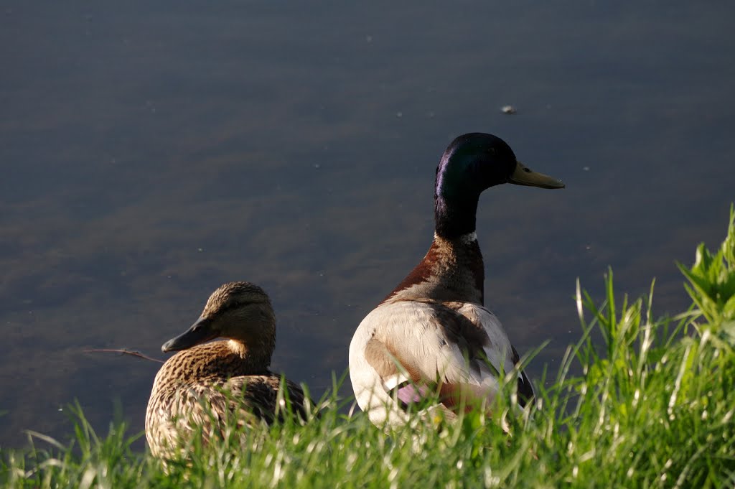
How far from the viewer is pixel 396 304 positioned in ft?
26.0

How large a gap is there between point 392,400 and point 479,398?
0.76 m

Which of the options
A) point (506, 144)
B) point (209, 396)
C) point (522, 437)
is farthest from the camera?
point (506, 144)

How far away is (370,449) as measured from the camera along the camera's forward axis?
15.3 ft

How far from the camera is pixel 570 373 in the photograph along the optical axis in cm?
976

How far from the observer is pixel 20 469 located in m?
5.05

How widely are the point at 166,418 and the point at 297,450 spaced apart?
2.67m

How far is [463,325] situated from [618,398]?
2049 mm

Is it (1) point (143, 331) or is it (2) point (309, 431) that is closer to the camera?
(2) point (309, 431)

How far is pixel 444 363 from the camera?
6.55 m

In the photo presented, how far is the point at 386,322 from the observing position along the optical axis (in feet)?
24.6

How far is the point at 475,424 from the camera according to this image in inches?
191

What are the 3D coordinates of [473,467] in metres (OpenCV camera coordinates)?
(0.23, 0.49, 4.62)

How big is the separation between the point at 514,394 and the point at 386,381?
90.0 inches

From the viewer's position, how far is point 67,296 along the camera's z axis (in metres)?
10.4

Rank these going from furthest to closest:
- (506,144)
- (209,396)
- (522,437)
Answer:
(506,144), (209,396), (522,437)

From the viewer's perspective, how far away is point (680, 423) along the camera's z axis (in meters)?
4.68

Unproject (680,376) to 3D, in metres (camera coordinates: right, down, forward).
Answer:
(0.71, 0.30, 4.75)

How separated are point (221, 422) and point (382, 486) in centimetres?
269

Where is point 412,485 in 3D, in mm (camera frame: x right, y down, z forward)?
(91, 491, 4242)

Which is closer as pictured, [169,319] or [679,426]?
[679,426]

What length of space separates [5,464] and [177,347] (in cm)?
307
